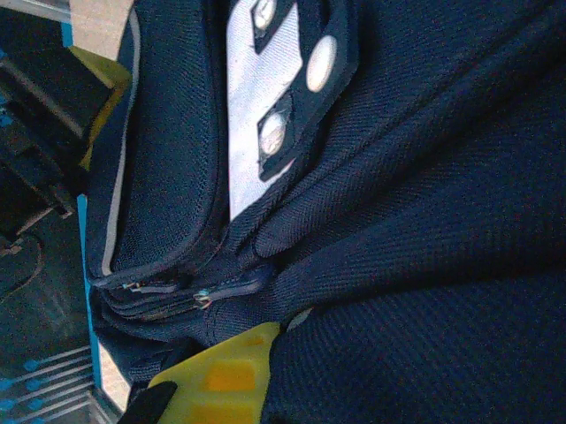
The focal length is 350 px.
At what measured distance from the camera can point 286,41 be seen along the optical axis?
0.120 metres

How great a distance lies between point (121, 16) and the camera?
0.422 meters

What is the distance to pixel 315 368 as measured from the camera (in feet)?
0.222

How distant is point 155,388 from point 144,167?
0.531ft

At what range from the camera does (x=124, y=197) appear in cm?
21.2

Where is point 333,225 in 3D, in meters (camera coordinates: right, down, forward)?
(0.016, 0.003, 0.110)

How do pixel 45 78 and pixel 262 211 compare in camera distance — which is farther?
pixel 45 78

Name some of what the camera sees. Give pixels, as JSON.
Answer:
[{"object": "zip pulls", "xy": [203, 296]}]

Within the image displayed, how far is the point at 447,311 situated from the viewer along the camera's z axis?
0.206 feet

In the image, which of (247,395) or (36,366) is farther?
(36,366)

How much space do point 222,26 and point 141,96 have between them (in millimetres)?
77

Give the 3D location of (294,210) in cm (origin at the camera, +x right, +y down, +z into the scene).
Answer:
(0.3, -0.2, 11.1)

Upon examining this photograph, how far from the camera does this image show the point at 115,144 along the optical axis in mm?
227

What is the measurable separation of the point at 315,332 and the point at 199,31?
0.510ft

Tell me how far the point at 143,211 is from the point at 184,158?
0.148 ft

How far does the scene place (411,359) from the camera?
0.062m

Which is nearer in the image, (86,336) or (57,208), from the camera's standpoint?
(57,208)

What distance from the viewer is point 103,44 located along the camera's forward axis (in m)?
0.473
